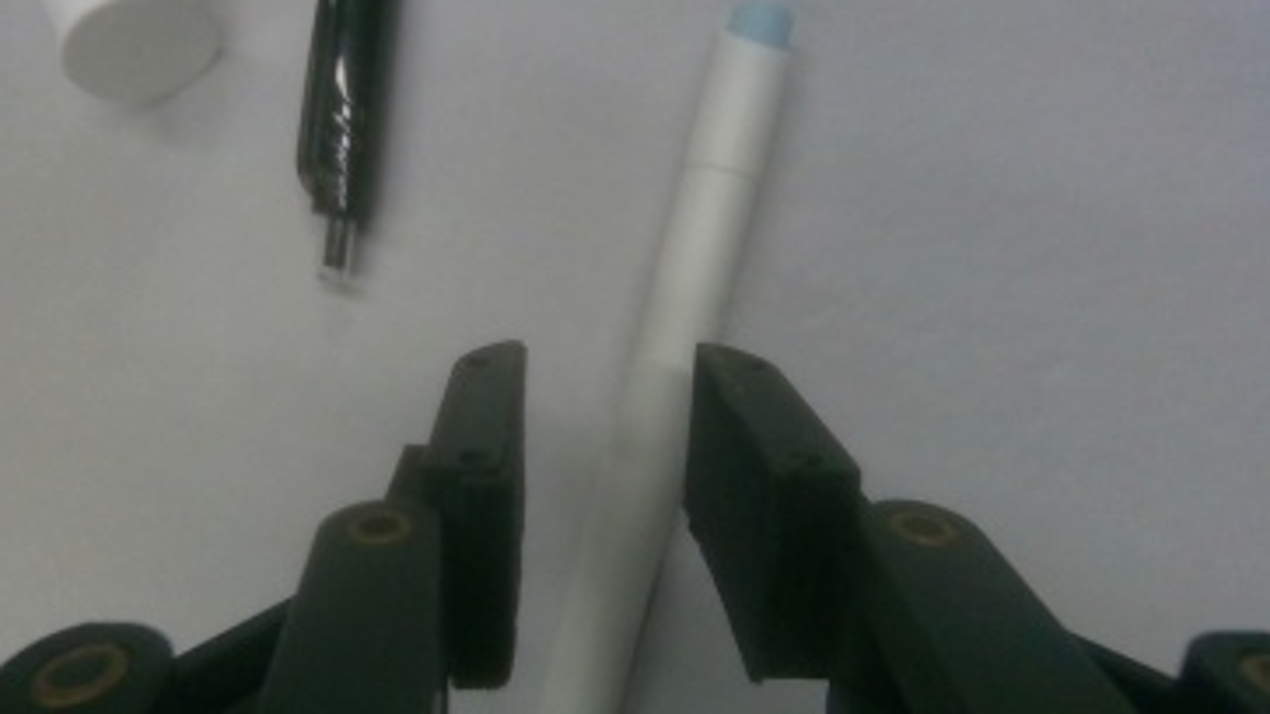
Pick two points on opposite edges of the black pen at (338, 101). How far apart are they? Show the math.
True size ≈ 1.3 cm
Opposite edges: (306, 98), (379, 106)
Apparent size = √((379 − 306)² + (106 − 98)²) = 73 px
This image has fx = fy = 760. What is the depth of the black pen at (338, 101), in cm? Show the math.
Depth = focal length × true size / apparent size = 760 × 1.3 / 73 = 13.5 cm
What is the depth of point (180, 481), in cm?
14.7
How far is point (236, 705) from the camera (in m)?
0.06
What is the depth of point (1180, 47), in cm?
11.8
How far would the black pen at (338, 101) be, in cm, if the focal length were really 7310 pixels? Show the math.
Depth = focal length × true size / apparent size = 7310 × 1.3 / 73 = 130.2 cm
